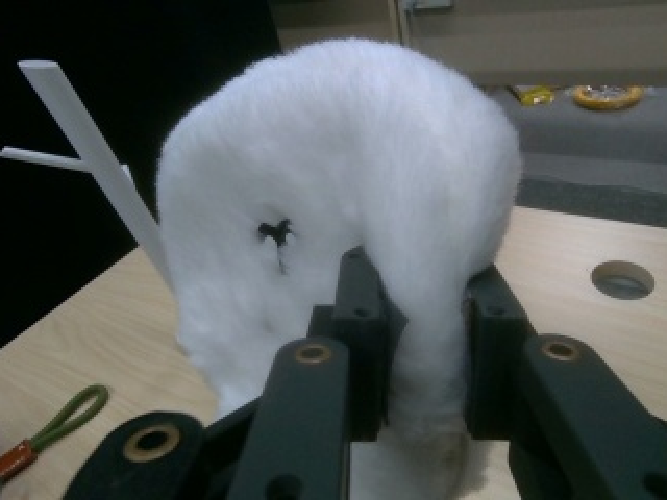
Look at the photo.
I want to know how far the spot at pixel (144, 321) is from the camera.
Options: 33.3 cm | 49.4 cm
Answer:
49.4 cm
I'd like to know the distance between the spot at pixel (159, 48) and the spot at pixel (144, 321).
Options: 41.9 cm | 351.3 cm | 85.2 cm | 173.0 cm
Answer:
85.2 cm
Roughly how much farther back than the spot at pixel (46, 182) is the spot at pixel (545, 23)?
Options: 41.8 cm | 25.1 cm
Answer:
41.8 cm
Report the depth value at the spot at pixel (21, 388).
Options: 13.9 cm | 83.9 cm | 25.3 cm | 46.1 cm
Answer:
46.1 cm
Is the camera more than 3.4 cm away from the spot at pixel (403, 184)?
Options: Yes | No
Answer:
Yes
the depth at the spot at pixel (159, 48)?
Options: 212.5 cm | 110.6 cm
Answer:
110.6 cm
How far from the spot at pixel (46, 182) is the spot at pixel (51, 182)?
Answer:
0.9 cm
How far do you reckon the spot at pixel (545, 23) is from the spot at pixel (403, 184)?
Options: 36.3 cm | 75.3 cm | 17.5 cm | 156.2 cm
Answer:
156.2 cm
